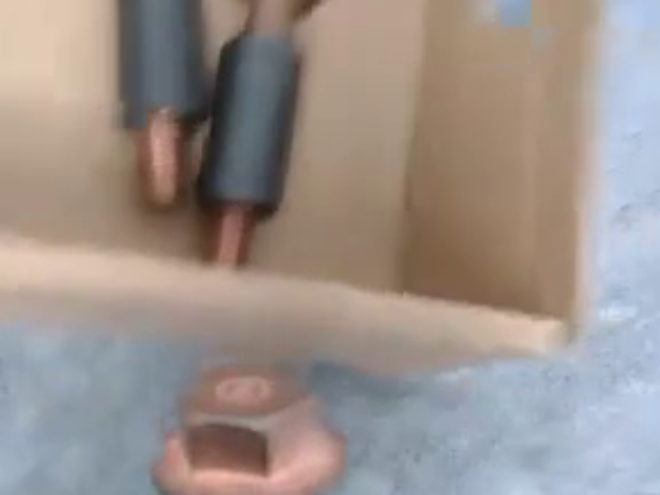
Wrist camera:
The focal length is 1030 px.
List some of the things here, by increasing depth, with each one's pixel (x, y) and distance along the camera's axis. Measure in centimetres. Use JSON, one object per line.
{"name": "copper threaded rod", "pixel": [161, 140], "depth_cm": 21.2}
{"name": "black cylinder", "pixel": [257, 76], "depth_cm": 21.3}

